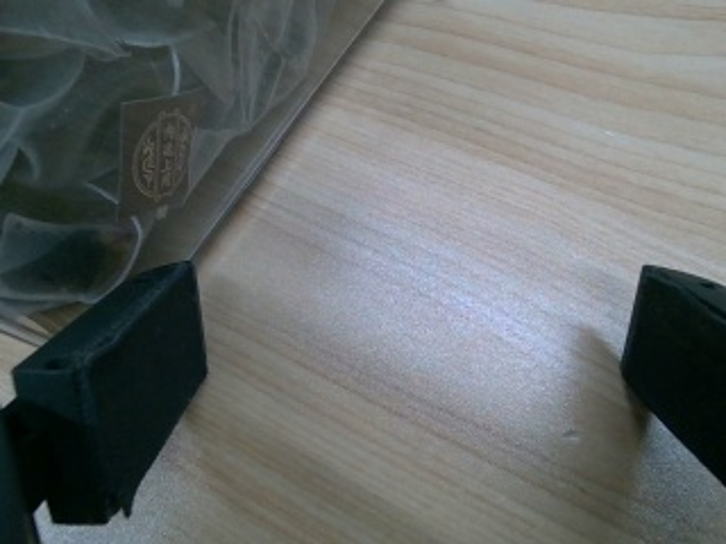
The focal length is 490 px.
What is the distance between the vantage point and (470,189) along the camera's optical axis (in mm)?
116

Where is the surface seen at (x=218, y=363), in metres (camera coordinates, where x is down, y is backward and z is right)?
(0.019, -0.100, -0.029)

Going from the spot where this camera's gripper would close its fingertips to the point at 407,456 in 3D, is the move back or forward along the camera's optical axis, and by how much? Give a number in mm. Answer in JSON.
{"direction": "back", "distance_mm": 21}

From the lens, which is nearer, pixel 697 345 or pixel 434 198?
pixel 697 345

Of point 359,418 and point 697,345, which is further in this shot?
point 359,418

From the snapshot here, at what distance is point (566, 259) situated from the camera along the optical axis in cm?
10.8

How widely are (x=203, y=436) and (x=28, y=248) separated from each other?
45 mm

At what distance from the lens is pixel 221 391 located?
0.098 metres

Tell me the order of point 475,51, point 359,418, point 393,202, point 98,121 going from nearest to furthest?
point 98,121, point 359,418, point 393,202, point 475,51

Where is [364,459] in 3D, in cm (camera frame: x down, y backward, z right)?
(3.5, -9.1, 0.0)

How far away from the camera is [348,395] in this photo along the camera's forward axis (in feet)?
0.317

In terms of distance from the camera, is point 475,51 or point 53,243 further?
point 475,51

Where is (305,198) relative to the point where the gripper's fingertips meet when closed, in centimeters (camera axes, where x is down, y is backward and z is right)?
(-2.4, -0.4, -2.4)

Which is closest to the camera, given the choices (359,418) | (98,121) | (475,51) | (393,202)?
(98,121)

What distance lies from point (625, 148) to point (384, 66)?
0.066 m

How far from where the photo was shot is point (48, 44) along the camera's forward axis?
6.1 cm

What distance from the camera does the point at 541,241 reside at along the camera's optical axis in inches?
4.33

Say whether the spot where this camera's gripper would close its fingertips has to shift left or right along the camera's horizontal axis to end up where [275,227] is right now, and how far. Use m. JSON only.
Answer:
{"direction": "left", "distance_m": 0.031}

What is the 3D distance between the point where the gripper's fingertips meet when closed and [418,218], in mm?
19

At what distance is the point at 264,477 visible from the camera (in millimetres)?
91

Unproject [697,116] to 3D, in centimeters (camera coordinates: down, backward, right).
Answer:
(-4.0, -12.4, 8.6)

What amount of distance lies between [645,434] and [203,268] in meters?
0.096

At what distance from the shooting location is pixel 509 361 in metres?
0.098

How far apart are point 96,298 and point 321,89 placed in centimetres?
7.8

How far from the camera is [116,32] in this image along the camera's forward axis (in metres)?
0.068

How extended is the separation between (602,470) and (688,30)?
126 mm

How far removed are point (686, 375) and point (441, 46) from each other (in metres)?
0.104
